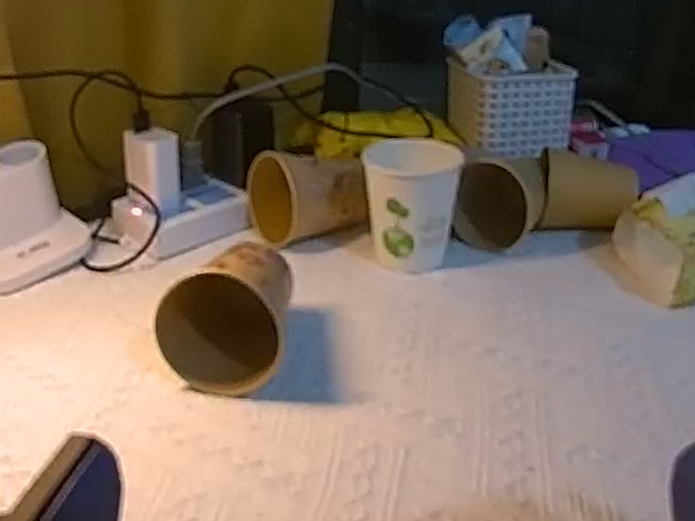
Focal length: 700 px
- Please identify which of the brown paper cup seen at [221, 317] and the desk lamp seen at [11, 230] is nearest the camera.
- the brown paper cup
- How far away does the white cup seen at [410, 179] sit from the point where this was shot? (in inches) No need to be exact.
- ~18 inches
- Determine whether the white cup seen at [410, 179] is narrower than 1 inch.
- nope
